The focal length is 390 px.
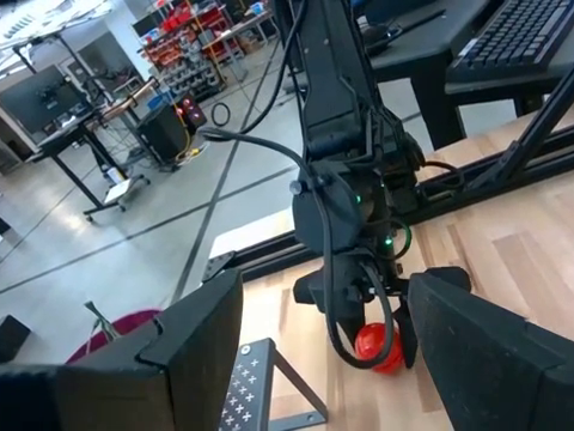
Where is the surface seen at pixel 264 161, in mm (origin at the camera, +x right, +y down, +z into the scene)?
(-187, -461, 3294)

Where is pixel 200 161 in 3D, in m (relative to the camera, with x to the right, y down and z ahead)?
(-0.903, -0.567, 4.054)

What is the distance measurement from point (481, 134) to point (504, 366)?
68.8 centimetres

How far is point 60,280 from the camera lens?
332.4cm

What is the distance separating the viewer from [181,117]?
4.63 meters

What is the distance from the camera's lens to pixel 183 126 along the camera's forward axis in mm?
4594

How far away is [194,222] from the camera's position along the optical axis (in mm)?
3010

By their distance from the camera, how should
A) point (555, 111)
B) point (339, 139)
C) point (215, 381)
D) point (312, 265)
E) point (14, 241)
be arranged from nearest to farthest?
point (215, 381) → point (339, 139) → point (555, 111) → point (312, 265) → point (14, 241)

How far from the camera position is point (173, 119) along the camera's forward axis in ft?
14.65

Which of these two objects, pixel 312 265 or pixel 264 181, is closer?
pixel 312 265

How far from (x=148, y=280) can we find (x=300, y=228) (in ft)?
8.22

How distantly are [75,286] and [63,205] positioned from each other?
7.939 ft

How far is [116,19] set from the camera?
4.75 m

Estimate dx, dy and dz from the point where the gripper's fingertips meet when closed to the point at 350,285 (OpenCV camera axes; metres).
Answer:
(0.046, 0.043, 0.239)

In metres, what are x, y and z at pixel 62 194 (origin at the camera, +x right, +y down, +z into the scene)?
(-3.012, -0.281, 5.205)

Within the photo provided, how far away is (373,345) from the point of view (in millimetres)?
404

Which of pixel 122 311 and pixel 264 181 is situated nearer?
pixel 122 311

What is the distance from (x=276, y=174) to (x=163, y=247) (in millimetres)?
1020

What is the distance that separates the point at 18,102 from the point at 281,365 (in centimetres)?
382.0

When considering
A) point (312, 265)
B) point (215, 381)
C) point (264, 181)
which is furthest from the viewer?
point (264, 181)

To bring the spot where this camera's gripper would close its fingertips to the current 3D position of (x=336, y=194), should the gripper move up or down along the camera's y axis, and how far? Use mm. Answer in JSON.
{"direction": "up", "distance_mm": 37}

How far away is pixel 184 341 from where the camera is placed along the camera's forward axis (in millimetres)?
66

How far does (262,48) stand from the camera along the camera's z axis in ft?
18.23

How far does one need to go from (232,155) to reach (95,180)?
201.7 centimetres

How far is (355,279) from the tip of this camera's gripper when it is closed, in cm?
24.8

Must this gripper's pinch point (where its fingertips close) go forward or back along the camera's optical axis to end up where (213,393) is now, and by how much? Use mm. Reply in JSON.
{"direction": "back", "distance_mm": 28}

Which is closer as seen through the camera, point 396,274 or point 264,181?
point 396,274
